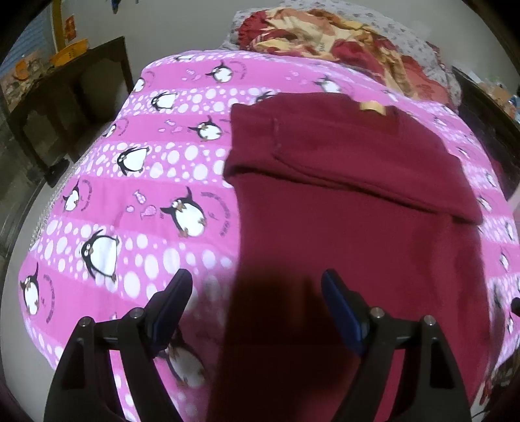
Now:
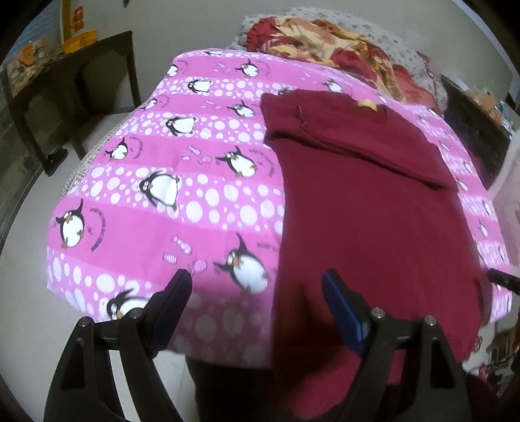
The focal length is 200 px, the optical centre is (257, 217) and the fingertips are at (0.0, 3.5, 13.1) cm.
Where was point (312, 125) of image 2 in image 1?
[291, 148]
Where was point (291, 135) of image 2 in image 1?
[257, 168]
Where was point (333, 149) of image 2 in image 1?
[318, 182]
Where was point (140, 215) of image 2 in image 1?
[81, 288]
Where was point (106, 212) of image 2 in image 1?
[55, 282]
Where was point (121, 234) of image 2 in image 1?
[67, 309]
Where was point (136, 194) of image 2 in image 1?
[77, 262]
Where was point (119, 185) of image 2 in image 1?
[65, 248]
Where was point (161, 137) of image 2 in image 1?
[110, 178]
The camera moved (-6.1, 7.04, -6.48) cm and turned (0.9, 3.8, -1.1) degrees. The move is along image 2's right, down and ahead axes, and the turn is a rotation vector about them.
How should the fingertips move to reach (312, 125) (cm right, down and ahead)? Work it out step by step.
Same point in image 1: (291, 148)
Lens distortion: too large to triangulate
Estimated depth ≈ 28.0 cm
Right of the camera ≈ 8.6 cm
Down from the camera ≈ -14.3 cm
Offset = (right, down, depth) − fingertips = (8.6, -14.3, 28.0) − (0.0, 3.5, 13.1) = (8.6, -17.8, 14.9) cm
Between the fingers? no
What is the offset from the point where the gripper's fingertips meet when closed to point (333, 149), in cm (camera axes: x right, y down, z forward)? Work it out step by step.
Same point in image 1: (318, 182)
Lens distortion: too large to triangulate
Estimated depth ≈ 27.5 cm
Right of the camera ≈ 11.6 cm
Down from the camera ≈ -10.3 cm
Offset = (right, down, depth) − fingertips = (11.6, -10.3, 27.5) − (0.0, 3.5, 13.1) = (11.6, -13.8, 14.4) cm
Between the fingers? no
